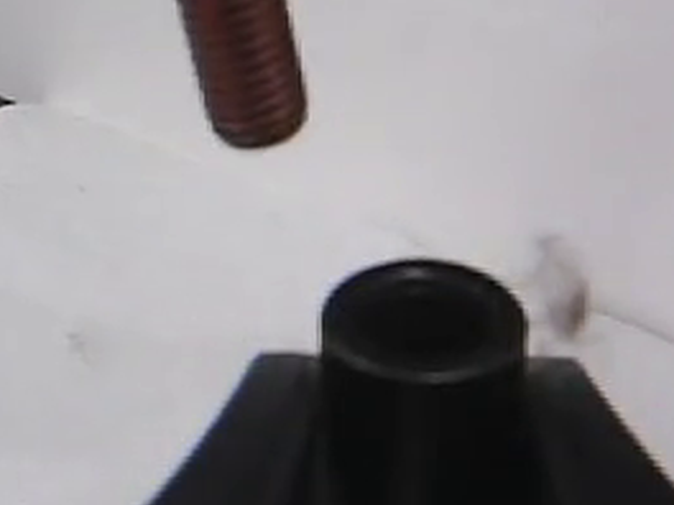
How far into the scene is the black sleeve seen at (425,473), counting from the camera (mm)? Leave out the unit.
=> 104
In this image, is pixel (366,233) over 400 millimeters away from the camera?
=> Yes
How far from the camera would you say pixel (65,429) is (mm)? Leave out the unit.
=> 597
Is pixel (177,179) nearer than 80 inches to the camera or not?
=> Yes
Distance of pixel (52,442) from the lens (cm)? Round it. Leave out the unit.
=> 59
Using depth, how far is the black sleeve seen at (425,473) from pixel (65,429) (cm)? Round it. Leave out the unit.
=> 51
